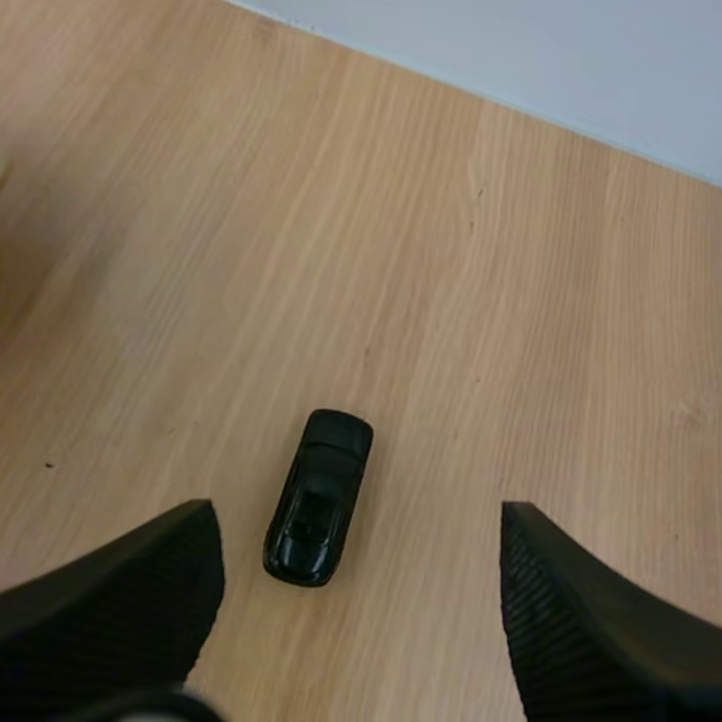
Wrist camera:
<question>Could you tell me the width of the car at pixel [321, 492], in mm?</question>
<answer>27 mm</answer>
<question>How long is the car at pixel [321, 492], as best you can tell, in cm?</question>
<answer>6.6 cm</answer>
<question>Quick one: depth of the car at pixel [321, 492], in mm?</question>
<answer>213 mm</answer>
